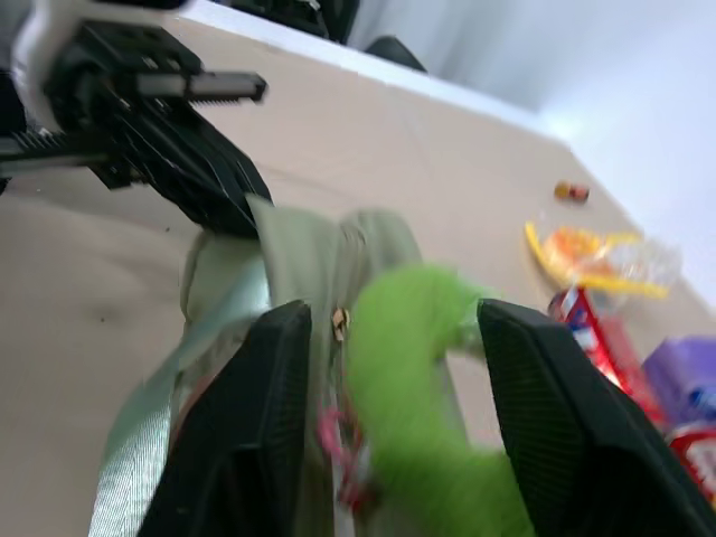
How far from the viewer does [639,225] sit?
2.251ft

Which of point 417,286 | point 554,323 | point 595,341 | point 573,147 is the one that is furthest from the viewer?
point 573,147

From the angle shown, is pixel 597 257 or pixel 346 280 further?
pixel 597 257

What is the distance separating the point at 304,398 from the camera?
0.292 ft

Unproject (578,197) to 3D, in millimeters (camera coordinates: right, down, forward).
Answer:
(342, -109, 668)

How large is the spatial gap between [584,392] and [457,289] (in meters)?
0.057

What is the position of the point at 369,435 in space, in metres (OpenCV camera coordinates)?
(0.003, 0.033, 0.089)

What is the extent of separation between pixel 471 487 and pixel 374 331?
0.038 m

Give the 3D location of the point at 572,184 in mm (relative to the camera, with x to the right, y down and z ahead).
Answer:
(355, -139, 716)

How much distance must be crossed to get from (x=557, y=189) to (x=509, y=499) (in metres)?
0.660

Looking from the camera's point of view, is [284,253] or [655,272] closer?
[284,253]

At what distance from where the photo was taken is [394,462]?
84 millimetres

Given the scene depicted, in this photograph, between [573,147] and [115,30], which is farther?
[573,147]

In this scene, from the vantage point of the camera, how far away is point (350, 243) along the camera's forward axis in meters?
0.147

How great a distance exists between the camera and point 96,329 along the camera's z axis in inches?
9.88

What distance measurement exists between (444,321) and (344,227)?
55mm

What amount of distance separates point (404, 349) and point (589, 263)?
380 mm

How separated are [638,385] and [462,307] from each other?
28.4cm

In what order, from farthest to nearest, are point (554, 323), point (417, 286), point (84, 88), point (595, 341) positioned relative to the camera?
1. point (595, 341)
2. point (84, 88)
3. point (417, 286)
4. point (554, 323)

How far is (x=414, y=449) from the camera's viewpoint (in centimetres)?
8.3

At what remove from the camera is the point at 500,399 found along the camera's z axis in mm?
88

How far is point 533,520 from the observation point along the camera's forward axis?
0.071m

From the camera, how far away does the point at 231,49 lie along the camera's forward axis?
57.8 cm
